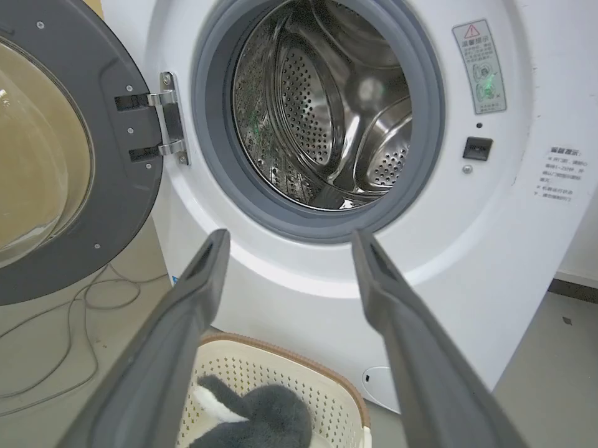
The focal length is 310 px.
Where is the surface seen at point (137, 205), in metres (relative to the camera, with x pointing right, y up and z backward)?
(-0.250, 0.029, -0.466)

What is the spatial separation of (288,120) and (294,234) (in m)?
0.431

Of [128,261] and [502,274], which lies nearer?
[502,274]

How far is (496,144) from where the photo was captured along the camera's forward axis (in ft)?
0.962

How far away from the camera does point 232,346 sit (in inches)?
19.99

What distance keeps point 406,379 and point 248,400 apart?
473 mm

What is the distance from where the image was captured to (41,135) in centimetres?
31.6

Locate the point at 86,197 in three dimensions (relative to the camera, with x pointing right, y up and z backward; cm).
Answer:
(-30.1, 3.8, -42.0)

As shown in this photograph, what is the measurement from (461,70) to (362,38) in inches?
16.16

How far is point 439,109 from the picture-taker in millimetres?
302

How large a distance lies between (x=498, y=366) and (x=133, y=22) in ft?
2.150

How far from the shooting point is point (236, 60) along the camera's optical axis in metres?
0.422

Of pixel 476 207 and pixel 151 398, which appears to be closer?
pixel 151 398

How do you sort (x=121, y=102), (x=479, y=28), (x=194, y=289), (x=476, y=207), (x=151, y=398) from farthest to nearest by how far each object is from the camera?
(x=121, y=102) → (x=476, y=207) → (x=479, y=28) → (x=194, y=289) → (x=151, y=398)

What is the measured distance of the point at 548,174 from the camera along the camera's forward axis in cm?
27.0

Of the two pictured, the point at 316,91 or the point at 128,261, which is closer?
the point at 316,91

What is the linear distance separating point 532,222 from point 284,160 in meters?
0.571

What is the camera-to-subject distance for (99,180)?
1.380ft

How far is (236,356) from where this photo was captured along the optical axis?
1.686 ft

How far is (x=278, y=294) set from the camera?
512mm

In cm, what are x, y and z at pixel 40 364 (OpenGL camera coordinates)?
(-55.9, -30.5, -62.6)

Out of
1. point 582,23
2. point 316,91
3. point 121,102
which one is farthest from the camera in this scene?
point 316,91

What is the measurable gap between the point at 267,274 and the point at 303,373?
164 millimetres
